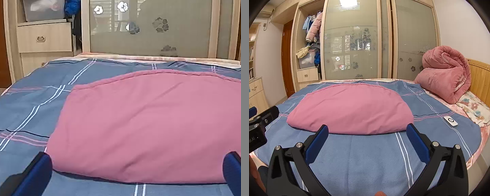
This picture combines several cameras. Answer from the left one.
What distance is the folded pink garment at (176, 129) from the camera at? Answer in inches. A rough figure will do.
15 inches.
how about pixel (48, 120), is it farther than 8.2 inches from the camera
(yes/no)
Yes.
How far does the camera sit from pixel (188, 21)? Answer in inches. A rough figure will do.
44 inches.
